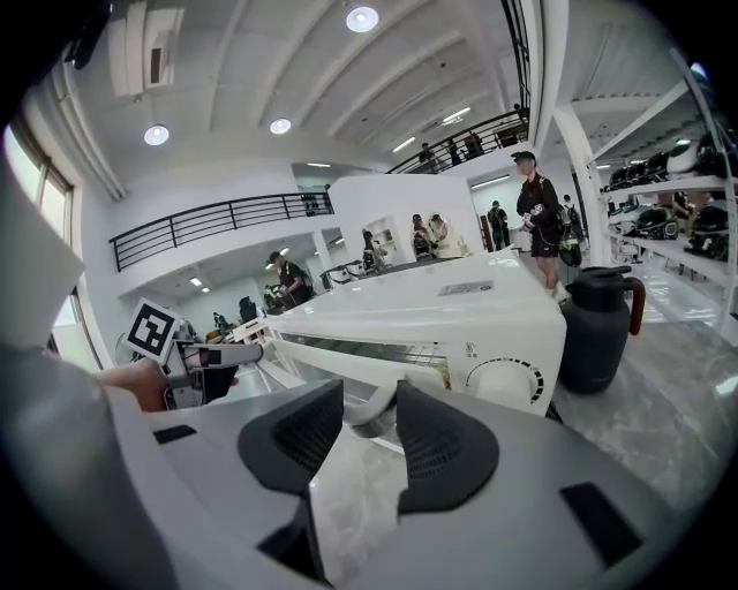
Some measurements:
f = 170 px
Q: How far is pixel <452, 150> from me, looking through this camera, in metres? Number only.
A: 3.80
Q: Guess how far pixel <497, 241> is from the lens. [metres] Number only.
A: 3.92
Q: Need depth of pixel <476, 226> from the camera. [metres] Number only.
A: 2.92
